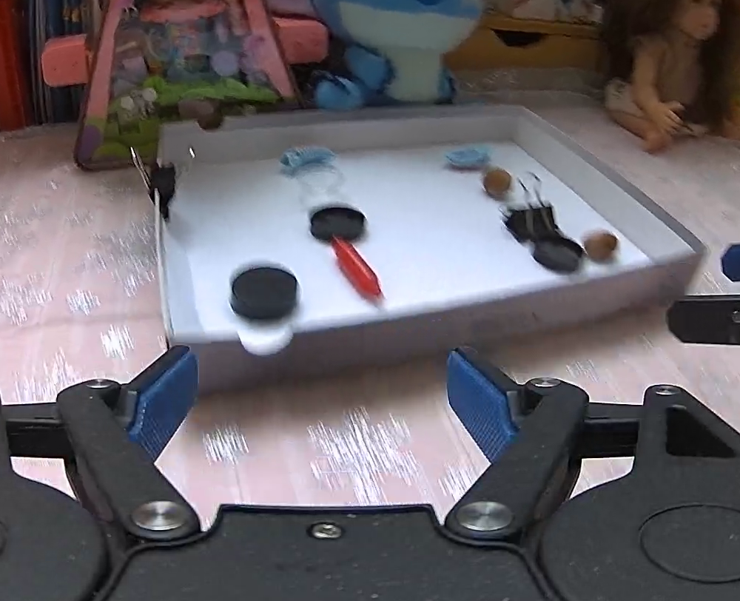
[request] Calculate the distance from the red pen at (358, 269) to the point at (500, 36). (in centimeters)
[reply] 39.1 cm
